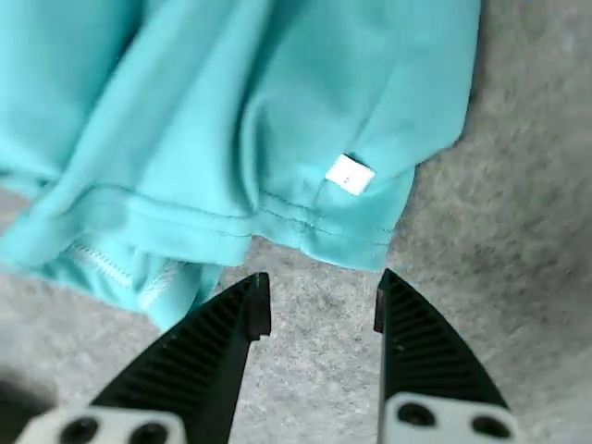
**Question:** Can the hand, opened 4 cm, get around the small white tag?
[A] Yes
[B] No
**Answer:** A

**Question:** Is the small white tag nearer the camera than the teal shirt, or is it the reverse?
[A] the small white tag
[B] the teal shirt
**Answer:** B

